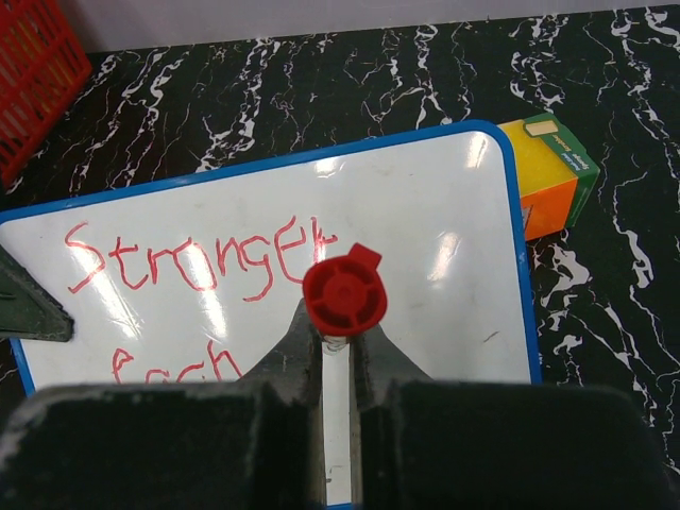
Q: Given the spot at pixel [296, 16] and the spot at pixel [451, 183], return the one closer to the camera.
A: Going with the spot at pixel [451, 183].
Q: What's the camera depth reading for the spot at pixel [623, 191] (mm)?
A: It's about 356 mm away.
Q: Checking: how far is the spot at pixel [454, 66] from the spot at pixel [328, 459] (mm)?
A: Best guess: 434 mm.
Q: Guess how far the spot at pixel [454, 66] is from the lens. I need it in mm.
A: 476 mm or so.
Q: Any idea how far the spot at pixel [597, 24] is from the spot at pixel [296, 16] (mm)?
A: Somewhere around 364 mm.
